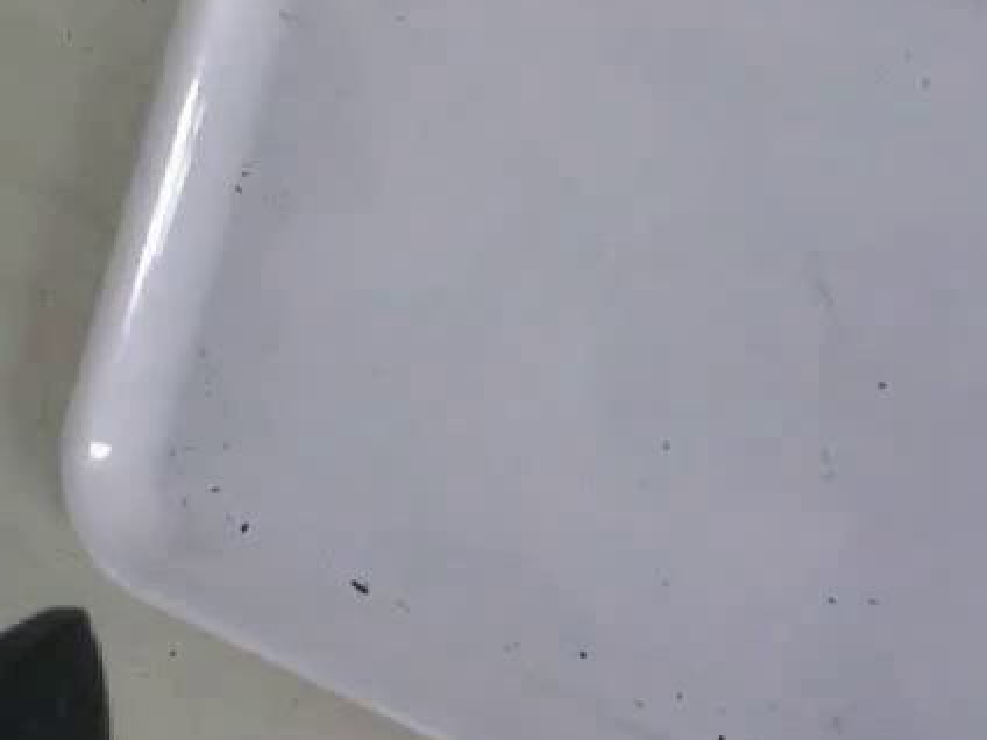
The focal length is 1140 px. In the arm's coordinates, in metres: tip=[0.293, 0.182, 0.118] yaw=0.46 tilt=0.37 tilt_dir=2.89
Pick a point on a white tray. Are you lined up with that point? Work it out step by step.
White tray: pixel (676, 319)
Spot straight below the gripper: (741, 484)
Error right in the picture ≈ -0.014 m
Error up in the picture ≈ 0.033 m
Picture right, in the arm's axes = (cos(yaw), sin(yaw)) = (cos(0.46), sin(0.46)) = (0.896, 0.444)
Picture up, in the arm's axes = (-sin(yaw), cos(yaw)) = (-0.444, 0.896)
Move = error right × picture right + error up × picture up = -0.014 × (0.896, 0.444) + 0.033 × (-0.444, 0.896) = (-0.027, 0.023) m
New position = tip + move = (0.293, 0.182) + (-0.027, 0.023) = (0.266, 0.205) m
Length of the move = √((-0.027)² + 0.023²) = 0.035 m
Lined up (within 0.02 m)? 0.035 ≥ 0.02, so no
